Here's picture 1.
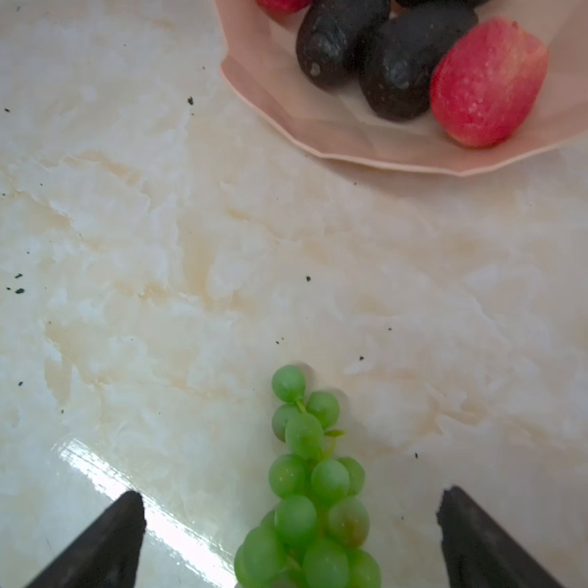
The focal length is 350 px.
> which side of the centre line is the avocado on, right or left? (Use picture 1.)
right
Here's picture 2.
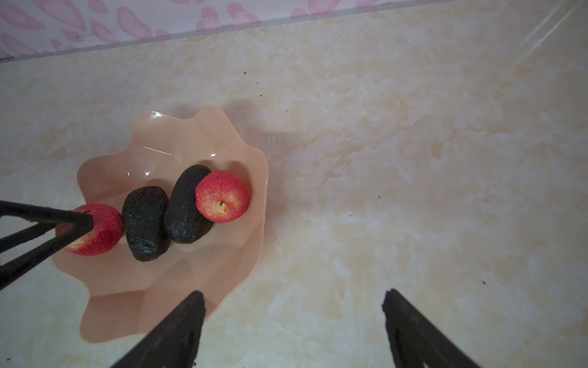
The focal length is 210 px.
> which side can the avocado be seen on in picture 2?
left
